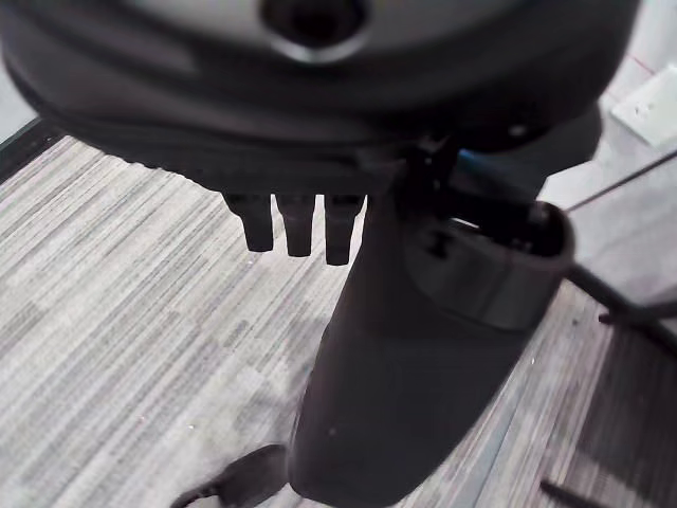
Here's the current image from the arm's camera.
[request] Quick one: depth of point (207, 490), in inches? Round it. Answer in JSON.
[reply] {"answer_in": 21}
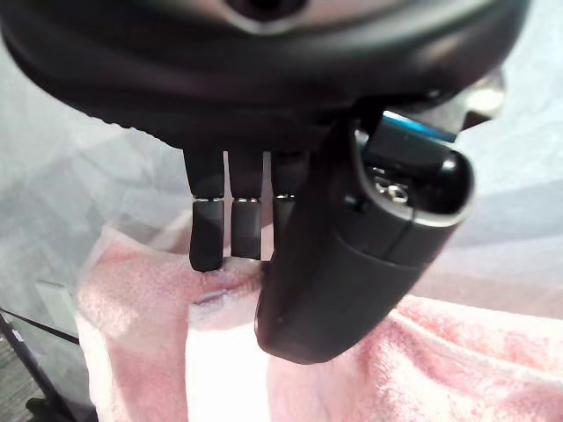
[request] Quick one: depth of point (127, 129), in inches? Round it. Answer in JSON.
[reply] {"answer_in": 9}
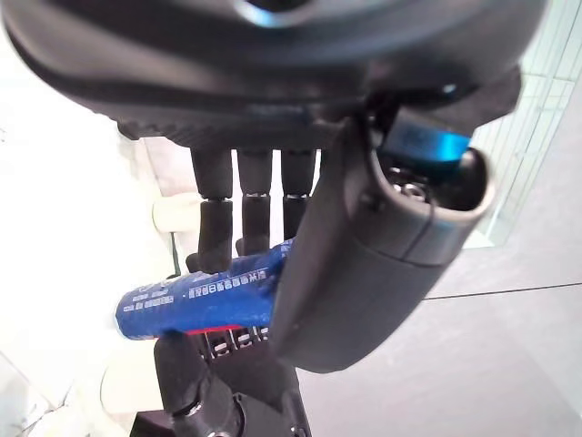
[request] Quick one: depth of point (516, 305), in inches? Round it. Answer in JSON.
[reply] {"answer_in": 32}
